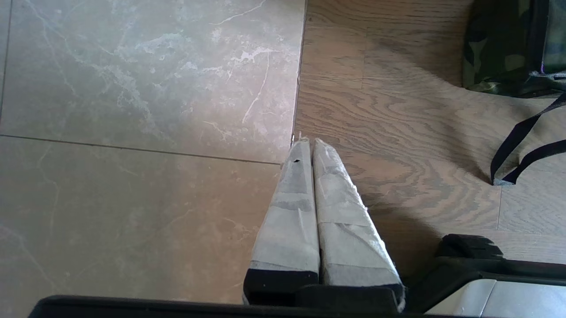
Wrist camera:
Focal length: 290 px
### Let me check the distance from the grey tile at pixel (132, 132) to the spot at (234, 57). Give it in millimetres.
263 mm.

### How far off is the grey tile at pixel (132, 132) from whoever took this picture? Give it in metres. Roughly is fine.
0.59 m.

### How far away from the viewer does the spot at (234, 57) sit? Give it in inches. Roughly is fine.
23 in.

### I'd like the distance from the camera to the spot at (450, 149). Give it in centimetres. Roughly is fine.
59 cm.

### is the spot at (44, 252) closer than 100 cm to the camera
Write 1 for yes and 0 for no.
1

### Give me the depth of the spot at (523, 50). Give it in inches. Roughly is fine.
17 in.

